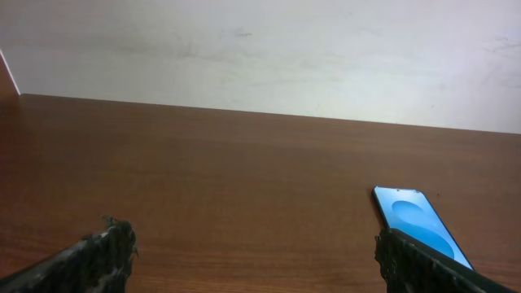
**Based on this wrist cam shot, is the phone near x=409, y=215 left of where the TCP is now? True or false?**
false

**Along the line the hand is pointing, how far ahead of the fingertips does the phone near x=409, y=215 lie, in mm? A rough figure will do. Number only.**
205

